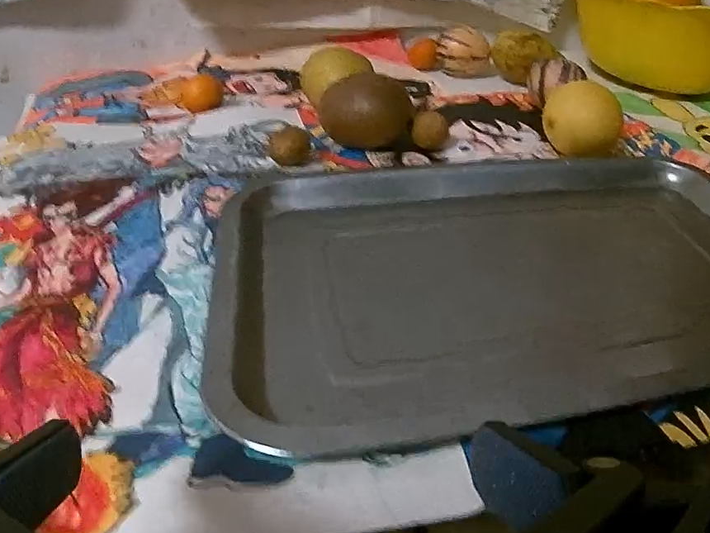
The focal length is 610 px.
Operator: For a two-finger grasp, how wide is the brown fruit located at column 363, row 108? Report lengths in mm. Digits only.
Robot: 65
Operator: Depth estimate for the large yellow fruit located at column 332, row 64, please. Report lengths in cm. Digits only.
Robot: 43.9
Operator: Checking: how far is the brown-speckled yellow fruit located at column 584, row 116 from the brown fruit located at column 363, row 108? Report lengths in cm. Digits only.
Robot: 15.0
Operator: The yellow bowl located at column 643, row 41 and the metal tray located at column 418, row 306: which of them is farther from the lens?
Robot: yellow bowl
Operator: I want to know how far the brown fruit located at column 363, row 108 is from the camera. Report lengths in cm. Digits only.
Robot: 39.1
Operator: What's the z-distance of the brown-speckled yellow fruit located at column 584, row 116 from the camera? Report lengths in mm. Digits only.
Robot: 358
